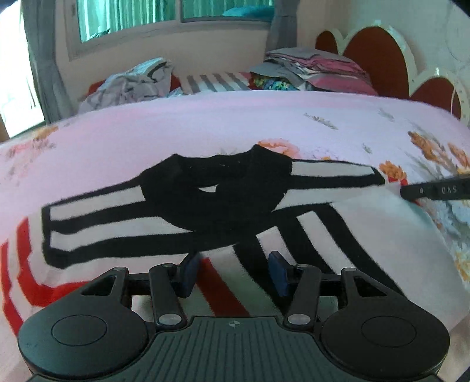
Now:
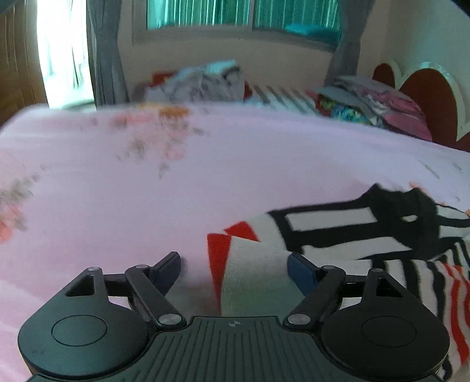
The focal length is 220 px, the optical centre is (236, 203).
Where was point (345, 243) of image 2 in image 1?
[88, 227]
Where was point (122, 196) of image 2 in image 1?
out of view
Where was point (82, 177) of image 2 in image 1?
out of view
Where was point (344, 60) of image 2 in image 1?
[280, 35]
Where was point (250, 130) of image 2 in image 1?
[86, 134]
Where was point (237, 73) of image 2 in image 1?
[164, 69]
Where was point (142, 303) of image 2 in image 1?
on the gripper
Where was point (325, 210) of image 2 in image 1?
[90, 197]
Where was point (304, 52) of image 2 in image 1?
[236, 34]
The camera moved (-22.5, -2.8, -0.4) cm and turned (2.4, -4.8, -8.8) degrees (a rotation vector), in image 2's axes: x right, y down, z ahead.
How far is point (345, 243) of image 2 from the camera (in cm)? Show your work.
Same point in image 1: (88, 227)
Lens distortion: too large to triangulate
Depth by eye: about 18.4 cm
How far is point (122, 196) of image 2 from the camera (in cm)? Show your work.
Same point in image 1: out of view, so can't triangulate
Depth by eye: about 19.9 cm
